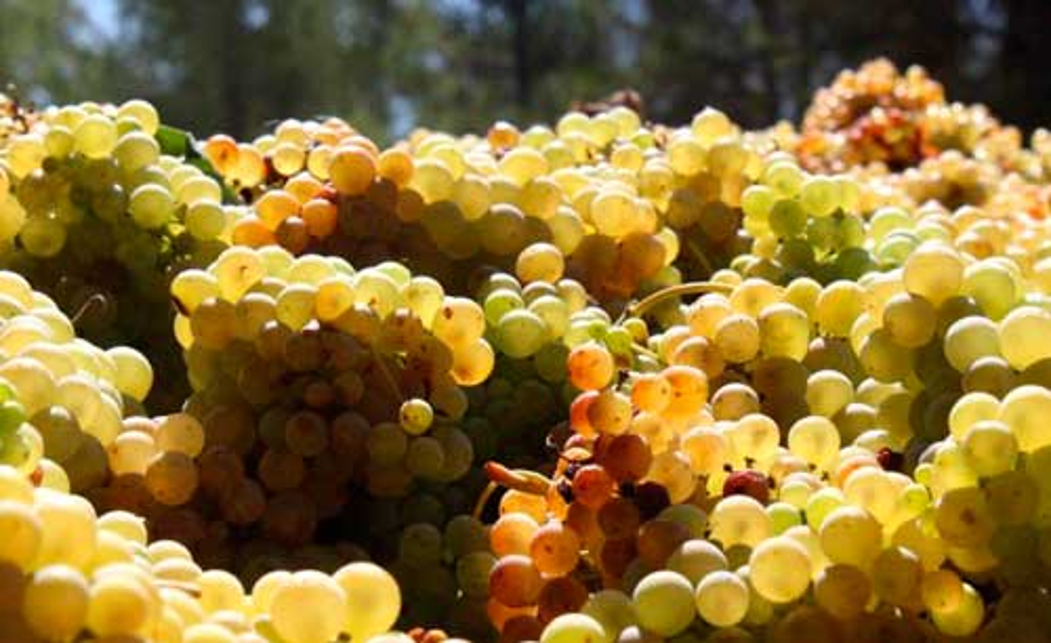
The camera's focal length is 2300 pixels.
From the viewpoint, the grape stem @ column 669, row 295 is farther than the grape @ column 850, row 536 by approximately 146 mm.
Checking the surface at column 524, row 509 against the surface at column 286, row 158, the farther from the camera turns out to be the surface at column 286, row 158.
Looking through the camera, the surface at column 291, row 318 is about 613 mm away.
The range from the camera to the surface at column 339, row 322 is 611 mm.
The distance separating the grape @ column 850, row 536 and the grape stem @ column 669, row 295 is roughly 160 mm.
